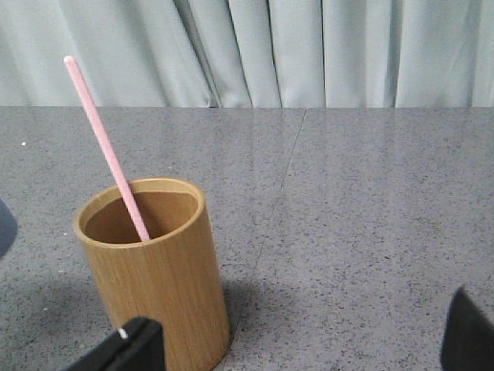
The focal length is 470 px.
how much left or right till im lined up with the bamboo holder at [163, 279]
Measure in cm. Something like 8.2 centimetres left.
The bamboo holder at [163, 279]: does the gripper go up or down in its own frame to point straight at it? Shift down.
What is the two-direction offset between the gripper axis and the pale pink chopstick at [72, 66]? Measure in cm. You'd move 14.6 centimetres left and 5.5 centimetres up.
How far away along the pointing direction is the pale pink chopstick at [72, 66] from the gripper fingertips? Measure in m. Something like 0.221 metres.
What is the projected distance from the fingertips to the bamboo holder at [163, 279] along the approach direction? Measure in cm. Roughly 15.9 centimetres.
